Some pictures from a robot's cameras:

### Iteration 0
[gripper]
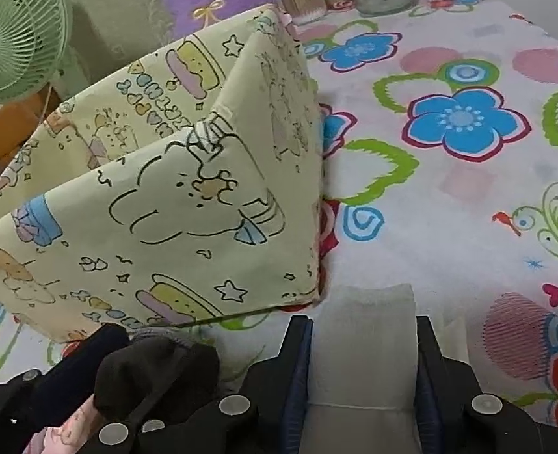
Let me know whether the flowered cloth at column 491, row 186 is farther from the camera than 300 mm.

no

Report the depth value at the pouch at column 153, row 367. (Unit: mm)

119 mm

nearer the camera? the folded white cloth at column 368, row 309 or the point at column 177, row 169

the folded white cloth at column 368, row 309

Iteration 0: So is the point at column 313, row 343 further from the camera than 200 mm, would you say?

no

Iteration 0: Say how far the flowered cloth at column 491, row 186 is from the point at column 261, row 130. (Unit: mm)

121 mm


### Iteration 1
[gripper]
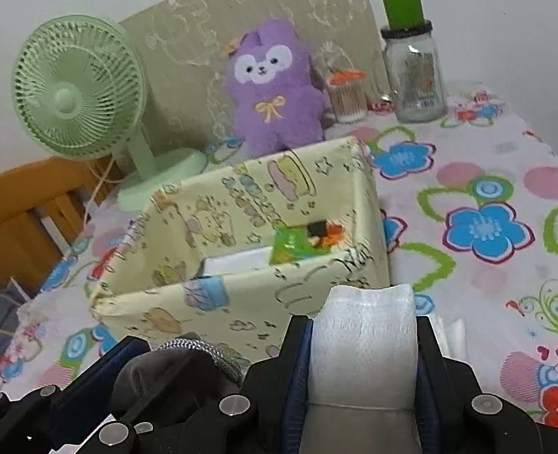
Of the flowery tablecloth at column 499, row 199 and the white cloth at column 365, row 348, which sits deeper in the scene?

the flowery tablecloth

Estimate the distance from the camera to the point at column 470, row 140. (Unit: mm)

444 mm

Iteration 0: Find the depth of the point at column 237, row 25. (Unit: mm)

226 mm

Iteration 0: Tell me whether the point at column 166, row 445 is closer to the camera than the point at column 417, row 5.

yes

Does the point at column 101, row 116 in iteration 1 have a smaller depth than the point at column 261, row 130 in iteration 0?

no

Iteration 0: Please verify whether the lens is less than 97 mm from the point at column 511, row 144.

no

